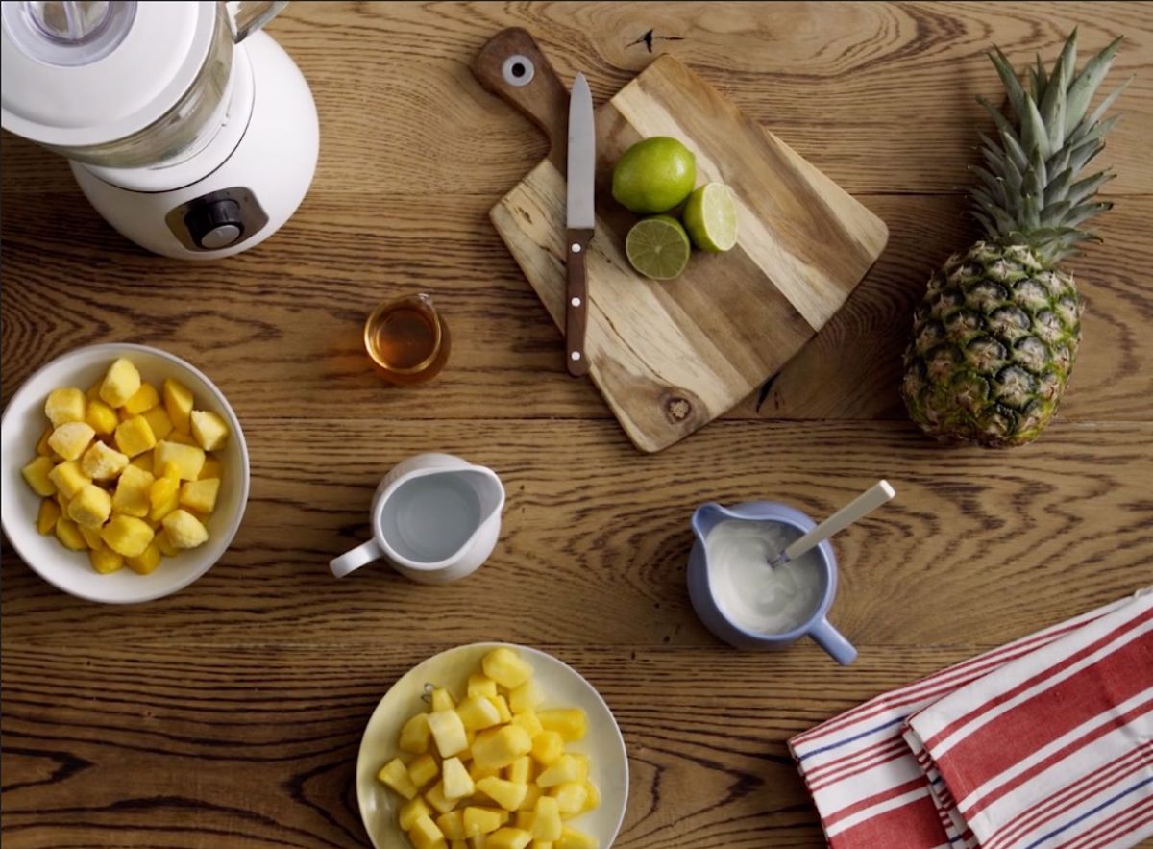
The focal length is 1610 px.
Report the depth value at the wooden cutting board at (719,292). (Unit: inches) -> Around 43.1in.
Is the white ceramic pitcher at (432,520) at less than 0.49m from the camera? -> No
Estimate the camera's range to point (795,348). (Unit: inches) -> Around 42.9in.
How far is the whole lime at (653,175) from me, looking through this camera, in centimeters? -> Roughly 105.6cm from the viewpoint.
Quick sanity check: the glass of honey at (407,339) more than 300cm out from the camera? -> No
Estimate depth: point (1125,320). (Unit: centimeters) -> Looks like 110.9cm.
